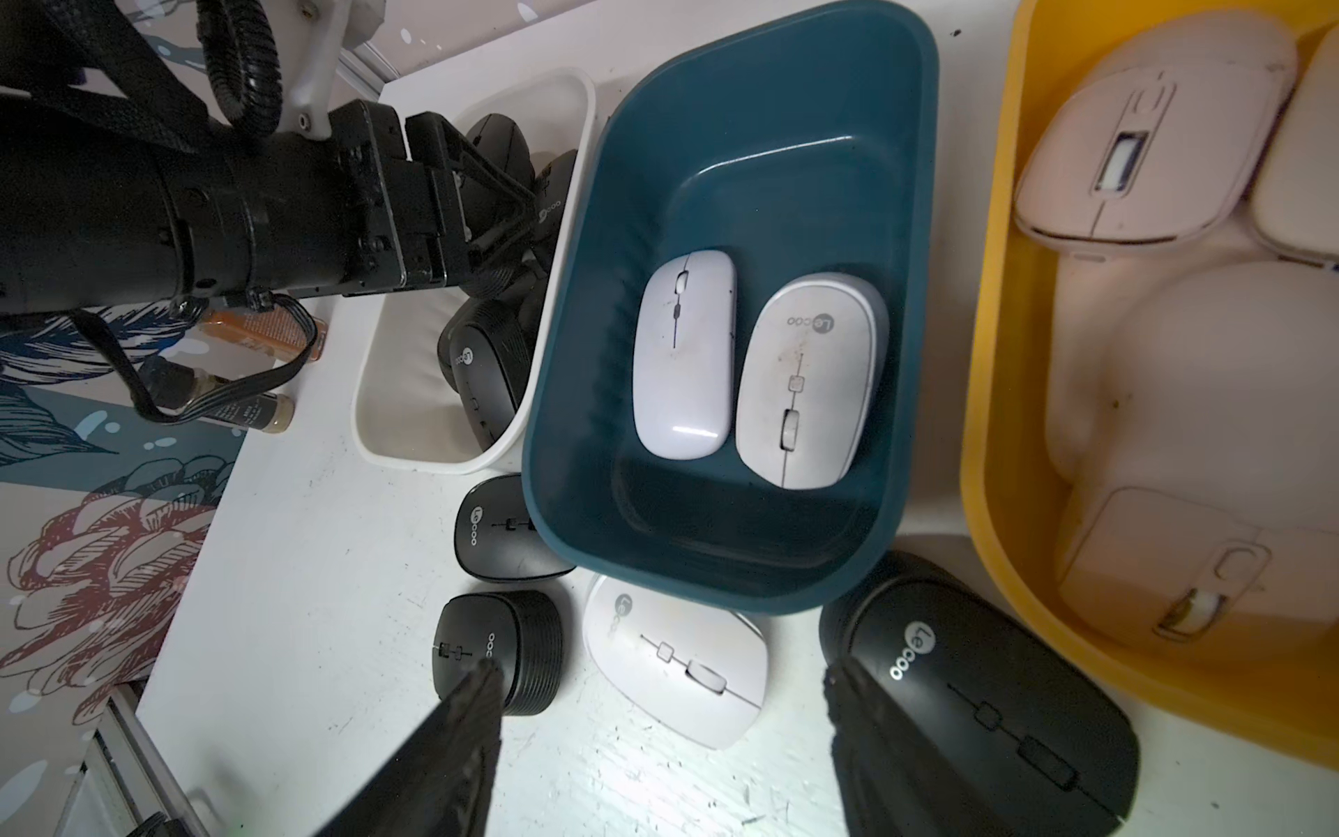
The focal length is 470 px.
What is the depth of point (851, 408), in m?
0.197
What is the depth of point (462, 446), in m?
0.341
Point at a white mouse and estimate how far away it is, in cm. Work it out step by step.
Pixel: (694, 653)
Endpoints: (586, 641), (765, 693)
Apparent span = √((765 − 586)² + (693 − 641)²) = 186 px
Actual span ≈ 8.4 cm
Depth = focal length × actual span ÷ apparent span = 470 × 8.4 ÷ 186 = 21.2 cm
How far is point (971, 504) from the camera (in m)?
0.137
